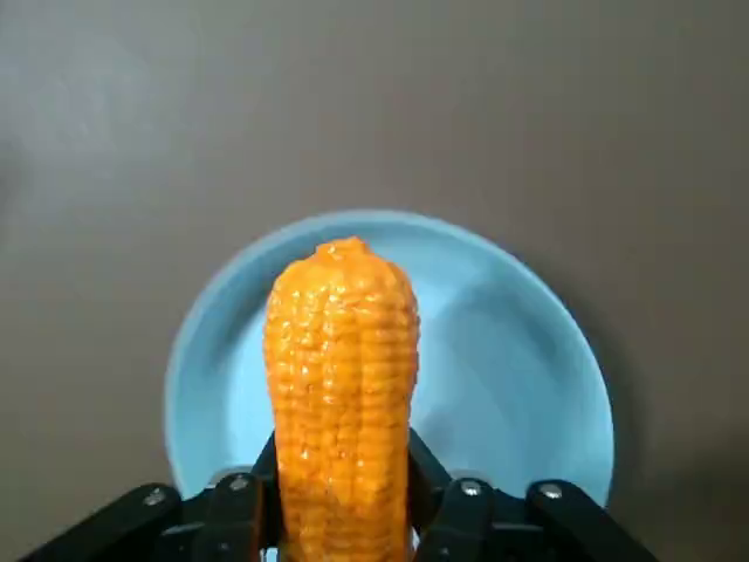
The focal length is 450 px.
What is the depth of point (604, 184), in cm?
17.7
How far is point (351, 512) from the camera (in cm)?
11.7
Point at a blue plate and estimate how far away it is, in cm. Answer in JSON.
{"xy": [522, 385], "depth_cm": 18.9}
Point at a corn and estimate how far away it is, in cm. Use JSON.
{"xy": [339, 376], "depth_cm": 11.5}
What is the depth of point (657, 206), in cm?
17.5
